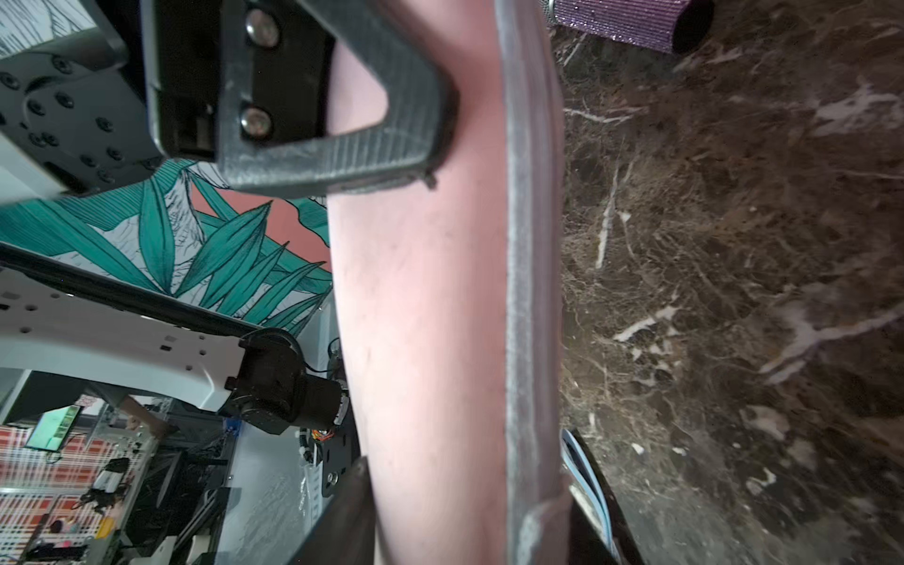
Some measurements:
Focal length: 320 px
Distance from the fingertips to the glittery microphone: 32.4 cm.
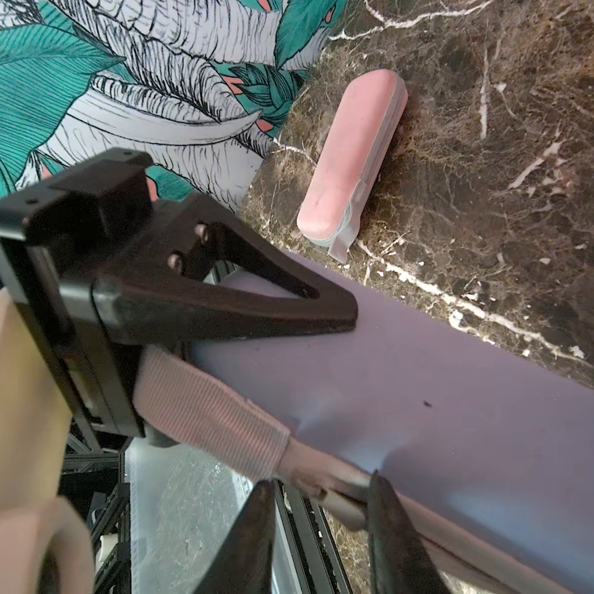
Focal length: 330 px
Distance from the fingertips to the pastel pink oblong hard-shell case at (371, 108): 34.2 cm.
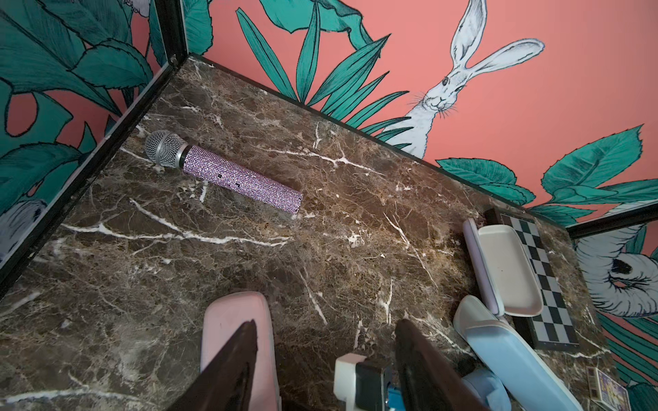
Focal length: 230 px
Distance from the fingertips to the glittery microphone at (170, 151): 33.9 cm.
